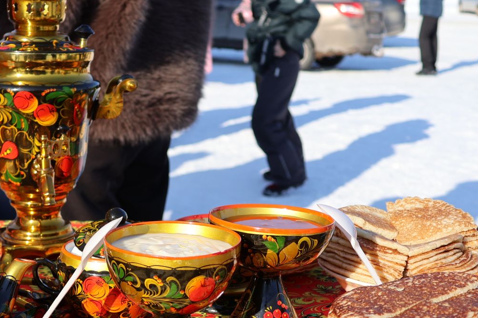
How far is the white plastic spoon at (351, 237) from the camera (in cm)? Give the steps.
Opposite edges: (320, 203), (381, 284)
True span across the line of sight ≈ 19.2 cm
Span in pixels = √((381 - 320)² + (284 - 203)²) = 101 px
Focal length ≈ 750 px
Depth = focal length · true span / span in pixels = 750 · 19.2 / 101 = 142.6 cm
